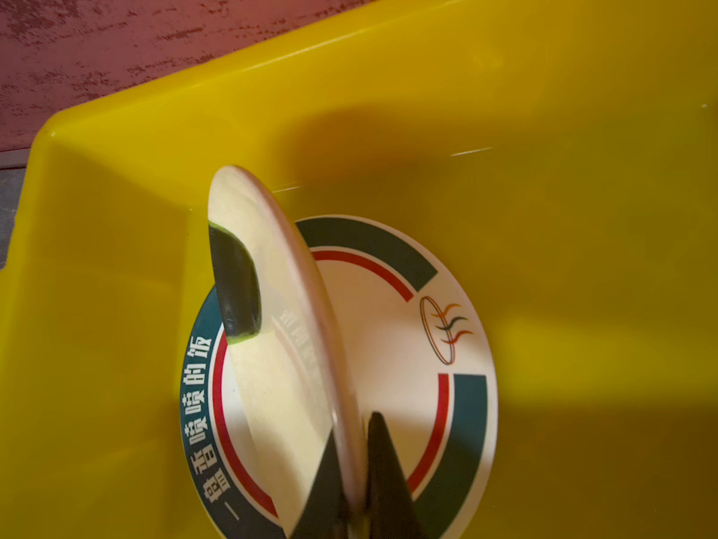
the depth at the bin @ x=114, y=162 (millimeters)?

174 millimeters.

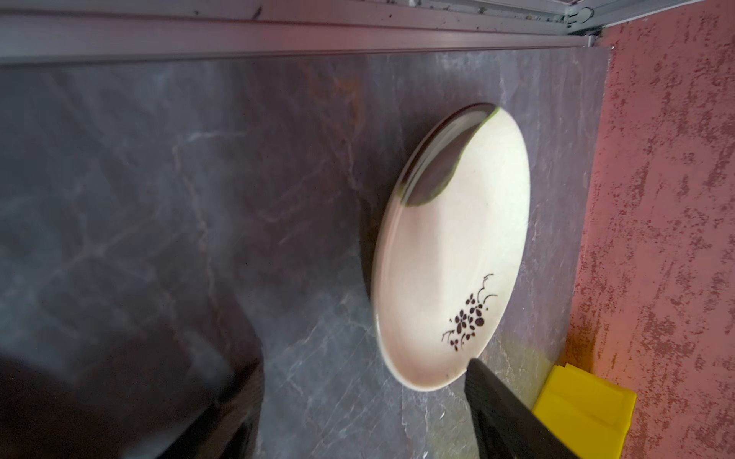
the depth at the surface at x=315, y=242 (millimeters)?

103 millimeters.

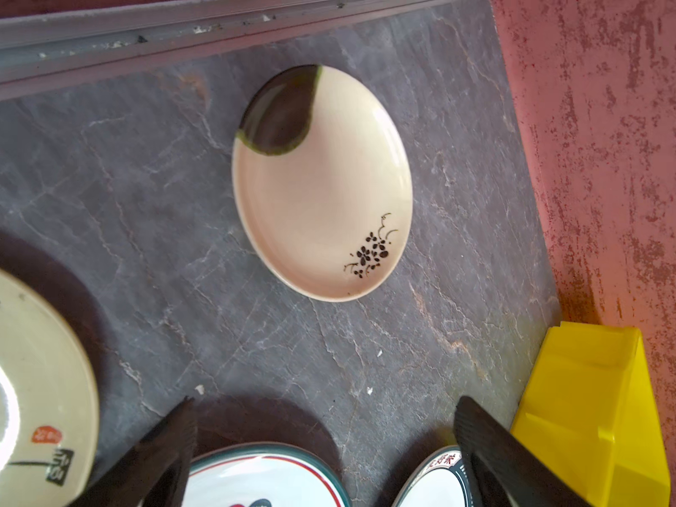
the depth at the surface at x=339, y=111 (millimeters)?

212 millimeters.

